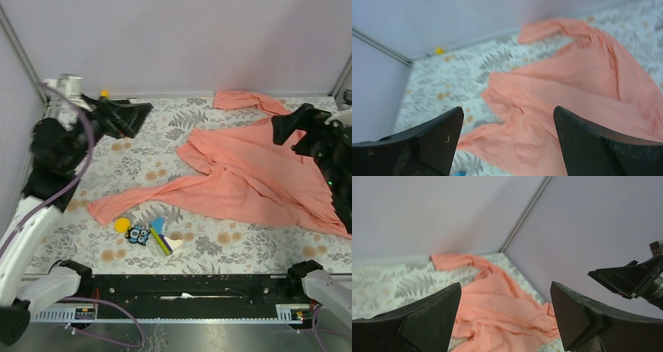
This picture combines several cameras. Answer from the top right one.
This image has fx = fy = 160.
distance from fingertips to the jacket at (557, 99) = 341 millimeters
